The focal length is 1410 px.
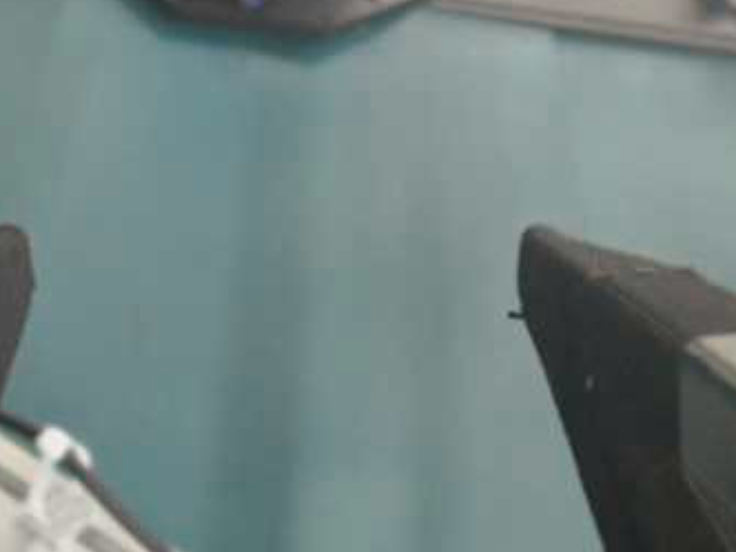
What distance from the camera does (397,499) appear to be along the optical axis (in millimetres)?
545

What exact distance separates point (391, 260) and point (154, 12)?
0.202 meters

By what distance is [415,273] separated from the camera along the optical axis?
635 millimetres

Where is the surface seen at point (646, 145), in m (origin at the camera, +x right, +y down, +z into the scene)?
(0.141, -0.067, 0.723)

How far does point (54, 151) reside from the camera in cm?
62.6

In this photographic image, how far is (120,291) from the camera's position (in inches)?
23.07

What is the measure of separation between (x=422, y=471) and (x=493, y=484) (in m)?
0.028

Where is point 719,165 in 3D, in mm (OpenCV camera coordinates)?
(178, -56, 720)

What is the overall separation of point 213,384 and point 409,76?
0.767ft

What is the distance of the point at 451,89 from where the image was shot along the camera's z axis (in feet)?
2.390

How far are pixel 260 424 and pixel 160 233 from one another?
10.3cm

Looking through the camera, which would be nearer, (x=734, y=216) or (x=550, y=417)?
(x=550, y=417)

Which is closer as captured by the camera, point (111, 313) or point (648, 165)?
point (111, 313)

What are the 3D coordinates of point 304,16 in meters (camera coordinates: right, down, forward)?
(-0.032, -0.134, 0.722)

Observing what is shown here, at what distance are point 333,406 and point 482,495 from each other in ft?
0.226

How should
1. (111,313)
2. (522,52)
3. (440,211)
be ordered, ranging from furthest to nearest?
1. (522,52)
2. (440,211)
3. (111,313)

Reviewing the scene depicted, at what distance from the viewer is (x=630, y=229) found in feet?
2.203

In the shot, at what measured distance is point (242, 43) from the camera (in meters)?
0.720

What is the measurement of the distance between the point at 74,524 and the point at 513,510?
0.571 ft

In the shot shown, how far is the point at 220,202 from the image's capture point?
0.632 meters

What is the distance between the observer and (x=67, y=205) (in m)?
0.604

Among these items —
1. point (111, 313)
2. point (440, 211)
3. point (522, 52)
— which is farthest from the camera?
point (522, 52)

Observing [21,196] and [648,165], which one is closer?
[21,196]
